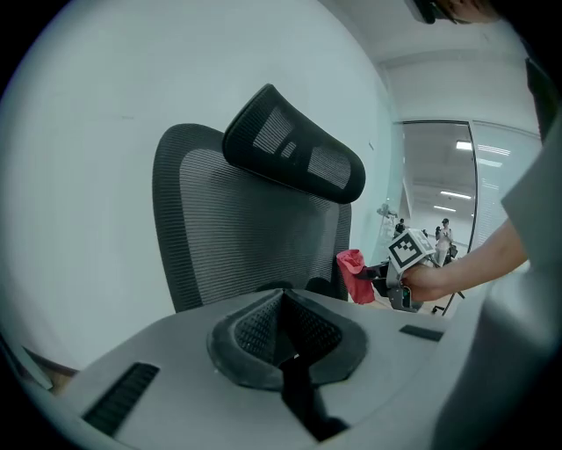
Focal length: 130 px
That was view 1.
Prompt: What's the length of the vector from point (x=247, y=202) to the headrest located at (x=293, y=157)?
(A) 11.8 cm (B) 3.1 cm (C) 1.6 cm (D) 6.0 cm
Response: (A)

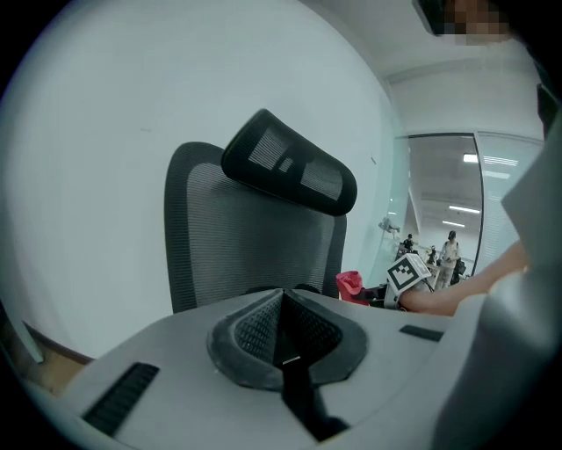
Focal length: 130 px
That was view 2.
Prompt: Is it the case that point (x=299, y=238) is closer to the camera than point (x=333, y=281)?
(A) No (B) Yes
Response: (B)

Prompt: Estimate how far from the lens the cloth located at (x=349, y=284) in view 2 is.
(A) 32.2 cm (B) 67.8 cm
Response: (A)

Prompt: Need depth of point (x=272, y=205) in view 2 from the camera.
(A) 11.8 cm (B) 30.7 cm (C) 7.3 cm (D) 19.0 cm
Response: (B)

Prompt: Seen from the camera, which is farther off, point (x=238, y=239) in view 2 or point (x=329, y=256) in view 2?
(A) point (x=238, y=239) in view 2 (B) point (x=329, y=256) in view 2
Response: (B)

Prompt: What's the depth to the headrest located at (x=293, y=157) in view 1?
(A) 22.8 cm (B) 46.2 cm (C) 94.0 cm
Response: (A)

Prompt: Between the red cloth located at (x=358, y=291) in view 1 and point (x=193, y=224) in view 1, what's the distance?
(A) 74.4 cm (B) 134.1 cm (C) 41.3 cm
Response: (C)

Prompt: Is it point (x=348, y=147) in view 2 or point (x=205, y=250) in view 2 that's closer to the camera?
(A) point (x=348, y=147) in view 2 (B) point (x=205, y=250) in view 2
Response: (B)

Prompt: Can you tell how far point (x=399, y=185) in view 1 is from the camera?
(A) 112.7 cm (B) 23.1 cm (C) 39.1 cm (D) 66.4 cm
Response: (A)

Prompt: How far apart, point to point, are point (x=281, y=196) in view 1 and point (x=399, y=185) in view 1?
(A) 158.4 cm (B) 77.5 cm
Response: (A)

